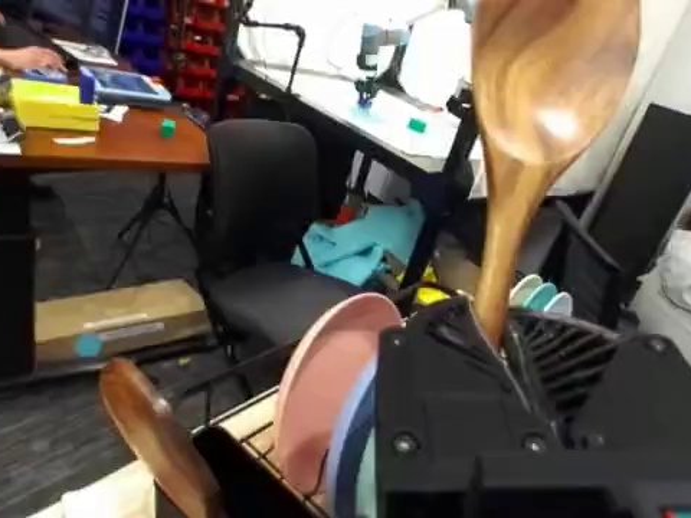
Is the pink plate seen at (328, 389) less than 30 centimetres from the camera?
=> No
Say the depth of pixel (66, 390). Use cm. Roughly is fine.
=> 159
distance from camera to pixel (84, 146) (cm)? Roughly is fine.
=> 130
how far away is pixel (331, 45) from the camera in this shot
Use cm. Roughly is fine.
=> 228
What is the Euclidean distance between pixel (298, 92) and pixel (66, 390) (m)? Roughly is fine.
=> 1.24
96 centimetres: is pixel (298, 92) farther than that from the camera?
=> Yes
